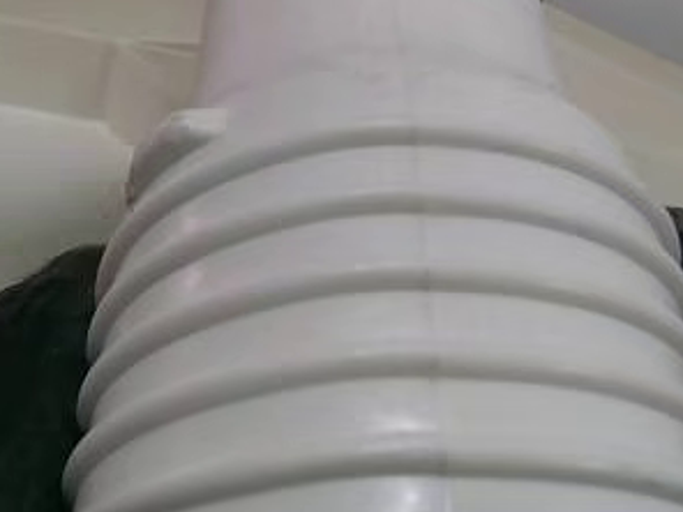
The spot at column 250, row 51 is less than 4 cm from camera, true? Write 1 for yes and 0 for no.
0
If I'm looking through this camera, how far away is the spot at column 474, row 109? Answer in a sentence.
The distance from the camera to the spot at column 474, row 109 is 6.3 cm.
The spot at column 139, row 381 — depth? Answer in a sentence.
The distance from the camera to the spot at column 139, row 381 is 6.2 cm.
I want to know how far the spot at column 518, row 51 is from the camera. Answer in a sentence.
The spot at column 518, row 51 is at a depth of 7.3 cm.
Estimate how far from the lens the spot at column 125, row 254 is. Answer in a sentence.
From where the picture was taken, the spot at column 125, row 254 is about 6.9 cm away.
Please tell me the depth of the spot at column 644, row 266 as seen from the camera. Answer in a sentence.
The distance from the camera to the spot at column 644, row 266 comes out to 6.5 cm.
